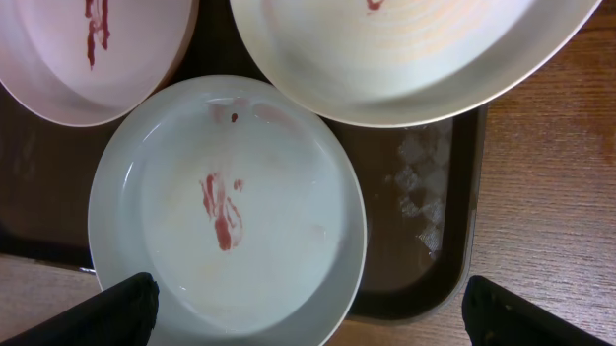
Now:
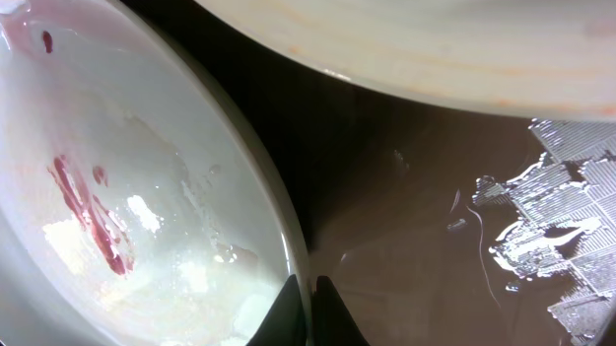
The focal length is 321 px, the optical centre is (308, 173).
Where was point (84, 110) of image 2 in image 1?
[203, 144]
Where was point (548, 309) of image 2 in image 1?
[421, 238]
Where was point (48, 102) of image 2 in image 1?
[183, 140]
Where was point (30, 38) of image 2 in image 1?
[188, 110]
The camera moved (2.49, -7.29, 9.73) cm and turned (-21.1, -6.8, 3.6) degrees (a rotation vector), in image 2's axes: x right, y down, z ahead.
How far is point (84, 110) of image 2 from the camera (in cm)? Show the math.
Match in image 1: (203, 144)
Lens distortion: small
With the camera's turn undone = (203, 144) rotated by (21.1, 6.8, -3.6) degrees = (230, 24)
Shift in x = 230 - 84 = 146 px
Pixels from centre = 230 - 308 = -78 px
Depth = (focal length × move right - pixels from centre × move ahead) / shift = (321 × 2.49 - (-78) × 9.73) / 146 = (799.29 - (-758.94)) / 146 = 1558.23 / 146 = 10.7 cm
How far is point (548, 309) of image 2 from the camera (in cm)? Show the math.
Match in image 1: (421, 238)
Lens distortion: small
With the camera's turn undone = (421, 238) rotated by (21.1, 6.8, -3.6) degrees = (466, 110)
Shift in y = 110 - 309 = -199 px
Pixels from centre = 110 - 173 = -63 px
Depth = (focal length × move down - pixels from centre × move ahead) / shift = (321 × (-7.29) - (-63) × 9.73) / (-199) = (-2340.09 - (-612.99)) / (-199) = -1727.1 / (-199) = 8.7 cm
